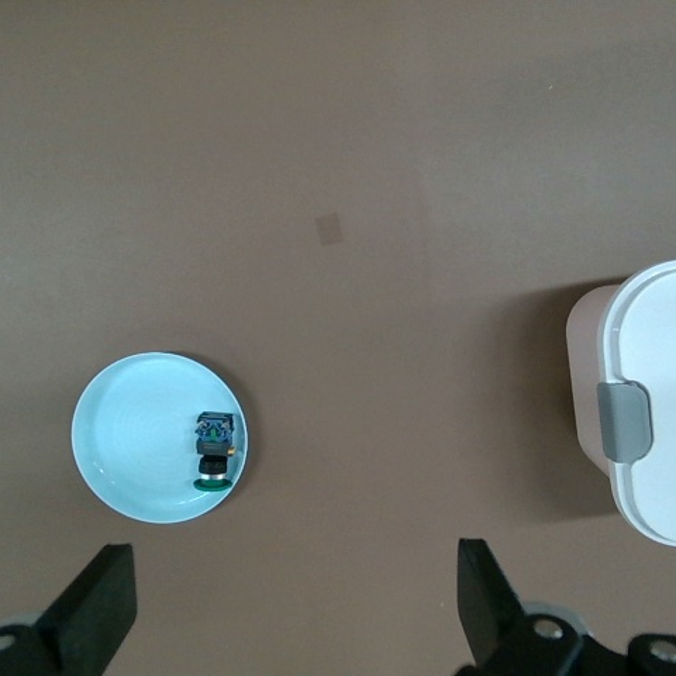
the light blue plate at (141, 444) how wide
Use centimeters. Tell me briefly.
The light blue plate at (141, 444) measures 18.2 cm across.
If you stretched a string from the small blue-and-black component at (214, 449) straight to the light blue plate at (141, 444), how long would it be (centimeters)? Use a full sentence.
Measured point to point, the small blue-and-black component at (214, 449) and the light blue plate at (141, 444) are 9.1 cm apart.
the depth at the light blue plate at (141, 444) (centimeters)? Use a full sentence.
From the viewpoint of this photo, the light blue plate at (141, 444) is 58.6 cm away.
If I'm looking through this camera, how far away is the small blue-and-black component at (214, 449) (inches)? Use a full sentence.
Along the camera's viewing axis, the small blue-and-black component at (214, 449) is 21.9 in out.
